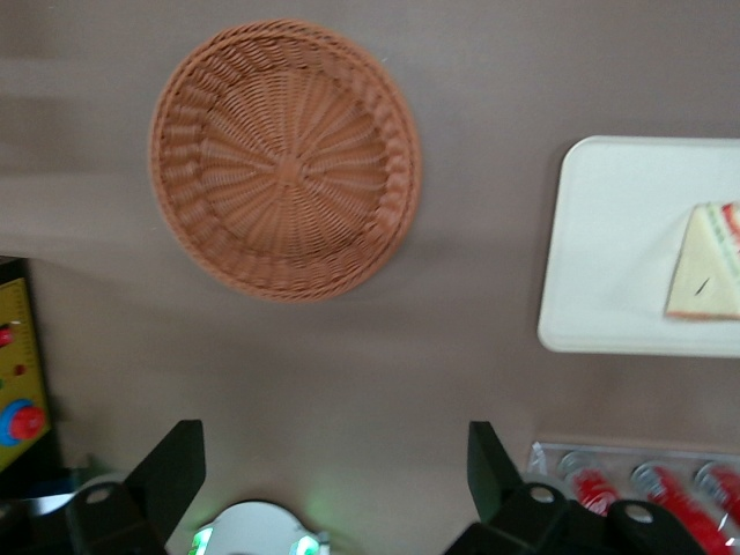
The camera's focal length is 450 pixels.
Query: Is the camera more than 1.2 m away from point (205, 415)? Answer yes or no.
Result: No.
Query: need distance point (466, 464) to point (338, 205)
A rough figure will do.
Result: They're about 0.42 m apart.
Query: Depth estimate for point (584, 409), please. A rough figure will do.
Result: About 0.62 m.
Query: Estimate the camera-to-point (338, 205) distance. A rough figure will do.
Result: Its depth is about 0.53 m.
